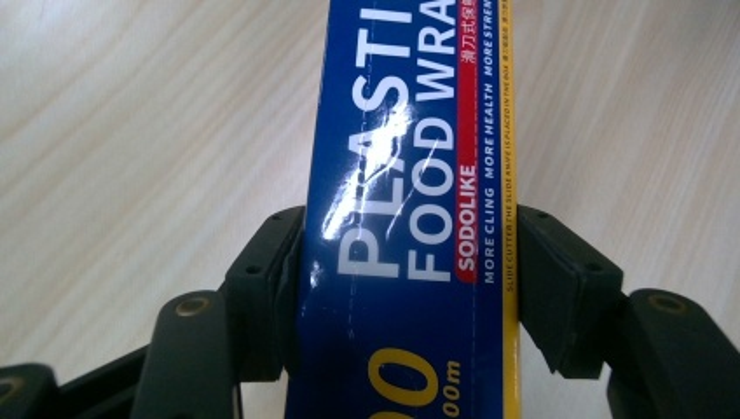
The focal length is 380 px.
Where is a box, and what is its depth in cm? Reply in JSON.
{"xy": [407, 320], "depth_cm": 7.4}
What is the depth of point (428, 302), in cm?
7.5
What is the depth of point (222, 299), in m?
0.066
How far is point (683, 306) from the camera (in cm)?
6.2
